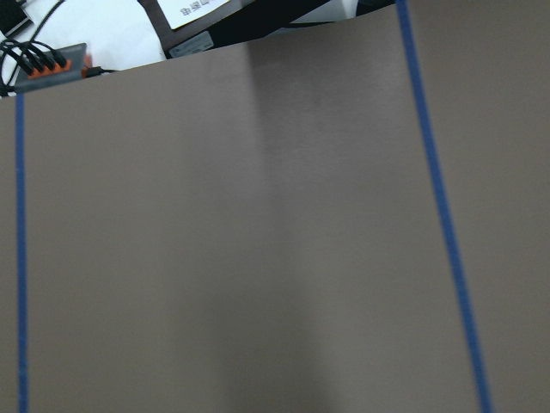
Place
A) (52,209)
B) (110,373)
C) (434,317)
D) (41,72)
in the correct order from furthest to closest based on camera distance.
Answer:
(41,72) → (52,209) → (110,373) → (434,317)

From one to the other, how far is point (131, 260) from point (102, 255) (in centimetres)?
3.0

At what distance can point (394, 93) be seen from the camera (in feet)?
1.218

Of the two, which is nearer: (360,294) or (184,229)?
(360,294)

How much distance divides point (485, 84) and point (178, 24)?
32.7cm

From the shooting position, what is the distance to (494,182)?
1.135ft

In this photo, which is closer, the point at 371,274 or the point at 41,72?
the point at 371,274

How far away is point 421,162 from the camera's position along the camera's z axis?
1.171 feet

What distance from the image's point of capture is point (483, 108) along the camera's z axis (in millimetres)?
358

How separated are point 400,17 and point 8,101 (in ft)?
1.358

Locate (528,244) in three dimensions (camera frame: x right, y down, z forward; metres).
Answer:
(0.212, 0.033, 0.334)

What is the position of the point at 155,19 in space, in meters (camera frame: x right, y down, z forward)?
(-0.138, -0.214, 0.456)

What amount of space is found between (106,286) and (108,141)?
14.4 cm

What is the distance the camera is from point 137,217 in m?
0.382

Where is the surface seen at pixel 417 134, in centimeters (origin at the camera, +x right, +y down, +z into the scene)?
(12.8, -6.4, 36.2)

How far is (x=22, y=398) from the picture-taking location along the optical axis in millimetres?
366

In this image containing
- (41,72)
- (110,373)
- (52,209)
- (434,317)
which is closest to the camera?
(434,317)

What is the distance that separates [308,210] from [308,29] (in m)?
0.180

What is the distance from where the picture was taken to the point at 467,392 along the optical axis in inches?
12.64

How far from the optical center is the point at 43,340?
37.3cm

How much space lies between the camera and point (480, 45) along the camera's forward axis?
1.209 ft

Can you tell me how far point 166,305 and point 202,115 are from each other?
0.184 meters

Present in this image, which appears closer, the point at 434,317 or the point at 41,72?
the point at 434,317
